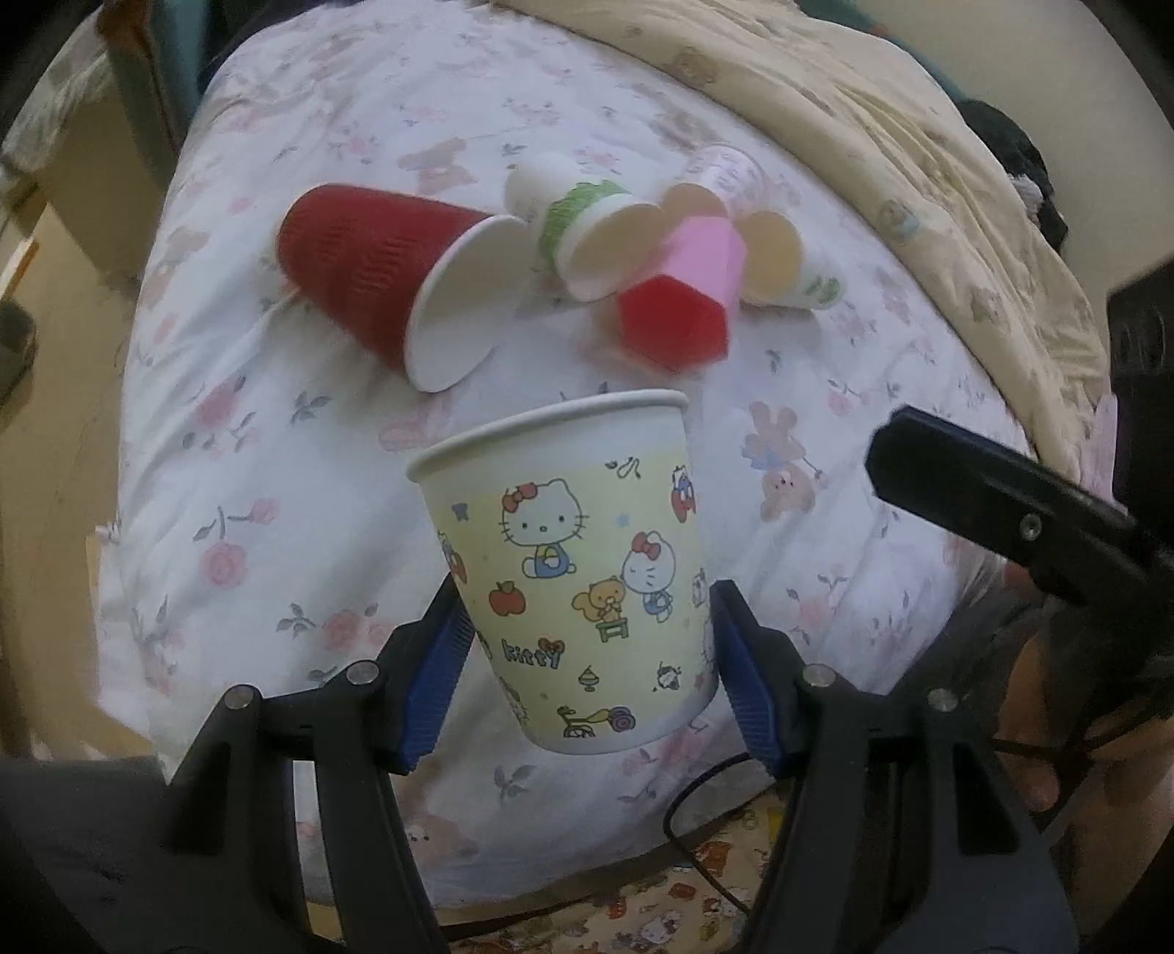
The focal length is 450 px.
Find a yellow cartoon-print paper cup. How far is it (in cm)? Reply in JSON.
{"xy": [564, 511], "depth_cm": 8.1}
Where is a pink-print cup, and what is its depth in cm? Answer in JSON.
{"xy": [719, 180], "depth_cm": 25.7}
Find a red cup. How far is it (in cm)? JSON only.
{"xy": [425, 279], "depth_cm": 14.8}
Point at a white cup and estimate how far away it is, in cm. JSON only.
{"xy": [789, 269], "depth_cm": 25.5}
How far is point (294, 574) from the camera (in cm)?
15.9
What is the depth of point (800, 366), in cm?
29.8
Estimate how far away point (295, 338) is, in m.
0.20
